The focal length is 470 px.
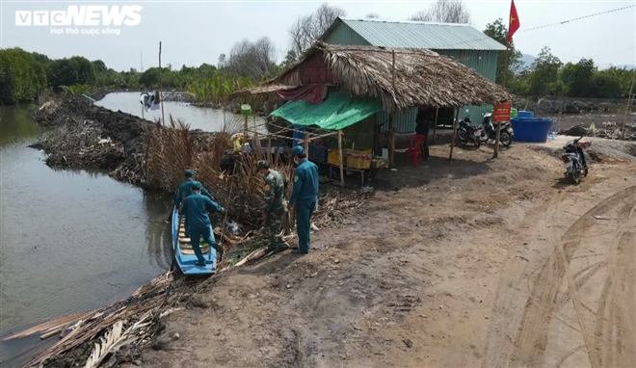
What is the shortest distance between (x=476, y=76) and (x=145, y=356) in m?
12.9

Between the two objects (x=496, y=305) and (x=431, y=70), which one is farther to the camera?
(x=431, y=70)

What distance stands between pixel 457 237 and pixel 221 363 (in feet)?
16.6

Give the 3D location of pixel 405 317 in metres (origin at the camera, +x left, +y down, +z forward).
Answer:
(-1.10, 1.68, 5.90)

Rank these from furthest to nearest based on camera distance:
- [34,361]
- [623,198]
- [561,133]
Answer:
[561,133], [623,198], [34,361]

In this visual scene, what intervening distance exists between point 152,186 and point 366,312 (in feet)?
39.3

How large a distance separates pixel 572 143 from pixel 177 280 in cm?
1034

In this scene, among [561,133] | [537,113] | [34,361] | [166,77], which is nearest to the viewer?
[34,361]

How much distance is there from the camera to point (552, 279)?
22.3 ft

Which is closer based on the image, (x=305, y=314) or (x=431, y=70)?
(x=305, y=314)

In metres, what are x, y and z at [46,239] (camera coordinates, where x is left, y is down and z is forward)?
(7.13, 1.46, 12.32)

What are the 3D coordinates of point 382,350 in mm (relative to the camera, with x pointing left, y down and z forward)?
(-718, 1863, 5254)

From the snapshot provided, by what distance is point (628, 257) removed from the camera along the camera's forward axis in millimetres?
7504

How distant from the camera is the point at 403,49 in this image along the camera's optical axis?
1555cm

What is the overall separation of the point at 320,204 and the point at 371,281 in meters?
4.50

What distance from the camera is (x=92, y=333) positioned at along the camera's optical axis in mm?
6656

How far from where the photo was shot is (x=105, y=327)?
6730 mm

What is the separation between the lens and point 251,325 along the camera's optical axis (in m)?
5.82

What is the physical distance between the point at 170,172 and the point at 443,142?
9.62m

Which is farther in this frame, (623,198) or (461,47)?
(461,47)

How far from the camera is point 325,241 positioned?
28.2 feet

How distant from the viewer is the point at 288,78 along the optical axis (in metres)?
16.4

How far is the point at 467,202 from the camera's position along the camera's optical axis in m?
10.6
